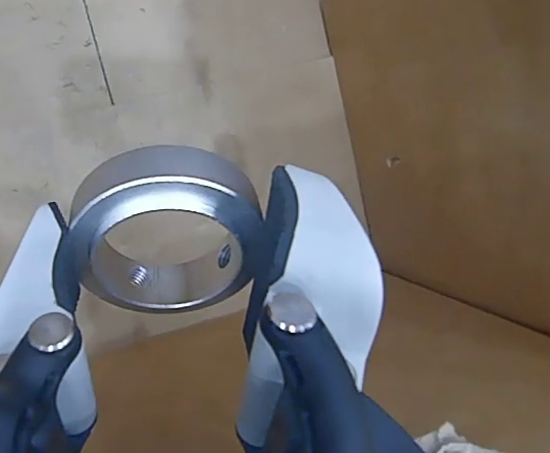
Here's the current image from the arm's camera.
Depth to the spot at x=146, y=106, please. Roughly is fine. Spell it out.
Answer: nine inches
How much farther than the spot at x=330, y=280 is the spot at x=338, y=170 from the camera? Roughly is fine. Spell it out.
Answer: six inches
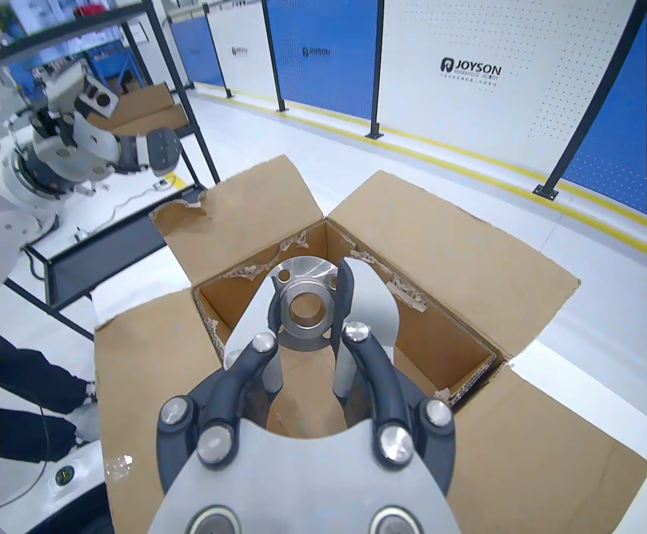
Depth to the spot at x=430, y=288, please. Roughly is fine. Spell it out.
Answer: twelve inches
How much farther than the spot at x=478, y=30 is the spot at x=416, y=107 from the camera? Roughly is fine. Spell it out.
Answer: twenty-four inches
